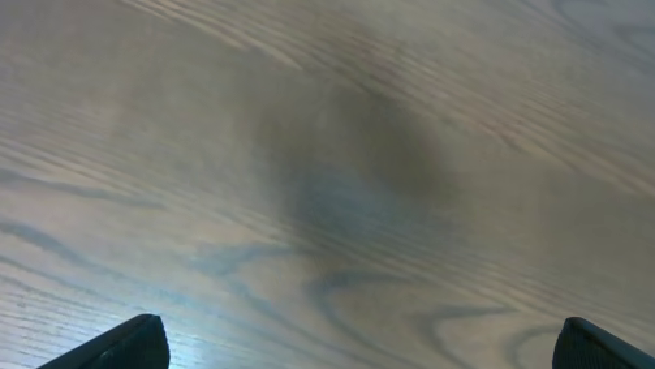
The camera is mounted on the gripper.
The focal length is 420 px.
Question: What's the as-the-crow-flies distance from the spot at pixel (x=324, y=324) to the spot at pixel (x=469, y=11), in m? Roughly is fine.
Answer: approx 0.42 metres

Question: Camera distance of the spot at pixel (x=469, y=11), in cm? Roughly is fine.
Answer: The camera is 53 centimetres from the spot at pixel (x=469, y=11).

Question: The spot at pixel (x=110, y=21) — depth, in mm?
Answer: Around 432 millimetres.

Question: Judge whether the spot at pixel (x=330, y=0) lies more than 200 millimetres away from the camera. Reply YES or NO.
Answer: YES.

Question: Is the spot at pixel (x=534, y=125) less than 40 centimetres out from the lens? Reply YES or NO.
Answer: NO.

